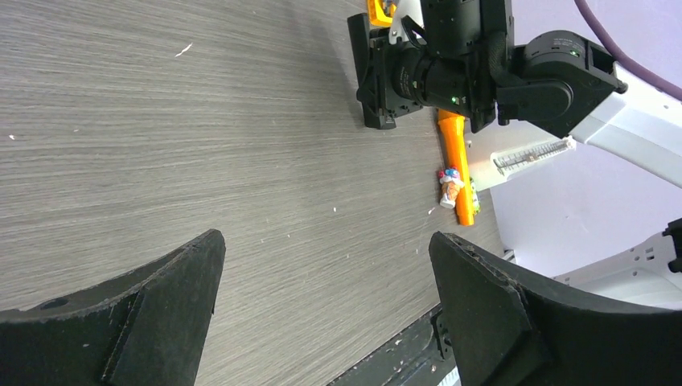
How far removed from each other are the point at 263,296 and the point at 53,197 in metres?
0.193

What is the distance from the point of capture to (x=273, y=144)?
15.48 inches

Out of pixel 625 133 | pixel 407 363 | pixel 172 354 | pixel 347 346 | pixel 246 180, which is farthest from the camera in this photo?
pixel 407 363

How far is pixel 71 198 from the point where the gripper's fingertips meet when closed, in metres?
0.222

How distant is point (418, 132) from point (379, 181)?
16.5 cm

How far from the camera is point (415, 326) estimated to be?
515 mm

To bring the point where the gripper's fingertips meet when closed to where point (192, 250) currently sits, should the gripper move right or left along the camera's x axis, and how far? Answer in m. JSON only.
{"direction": "left", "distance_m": 0.046}

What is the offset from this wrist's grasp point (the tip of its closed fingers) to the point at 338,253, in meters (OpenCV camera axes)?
(0.001, 0.057, 0.286)

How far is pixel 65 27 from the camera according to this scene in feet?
0.884

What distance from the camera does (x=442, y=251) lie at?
0.442ft

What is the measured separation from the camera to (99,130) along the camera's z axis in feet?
0.898

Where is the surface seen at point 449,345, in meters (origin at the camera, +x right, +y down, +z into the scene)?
(0.174, 0.244, 0.556)

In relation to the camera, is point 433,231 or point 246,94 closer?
point 246,94

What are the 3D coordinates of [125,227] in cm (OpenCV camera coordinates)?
(-17.2, 2.7, 27.5)

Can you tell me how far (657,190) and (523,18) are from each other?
0.440 meters

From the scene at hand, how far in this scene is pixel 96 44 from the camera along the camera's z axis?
0.282 metres

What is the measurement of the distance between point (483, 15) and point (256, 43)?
0.247 metres

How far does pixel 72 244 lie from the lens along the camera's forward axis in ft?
0.819

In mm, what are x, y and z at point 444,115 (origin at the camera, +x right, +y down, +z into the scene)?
(196, -149, 660)

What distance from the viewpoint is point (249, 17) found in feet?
1.312

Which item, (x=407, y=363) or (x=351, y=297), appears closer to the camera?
(x=351, y=297)

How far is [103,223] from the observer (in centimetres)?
26.5

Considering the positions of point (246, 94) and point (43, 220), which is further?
point (246, 94)

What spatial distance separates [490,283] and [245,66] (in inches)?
14.35

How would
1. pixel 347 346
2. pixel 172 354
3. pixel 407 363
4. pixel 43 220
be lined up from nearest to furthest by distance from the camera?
pixel 172 354
pixel 43 220
pixel 347 346
pixel 407 363

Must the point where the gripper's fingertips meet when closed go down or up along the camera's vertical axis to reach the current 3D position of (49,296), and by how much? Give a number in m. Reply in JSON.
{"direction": "down", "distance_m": 0.052}

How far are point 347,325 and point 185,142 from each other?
0.907 feet
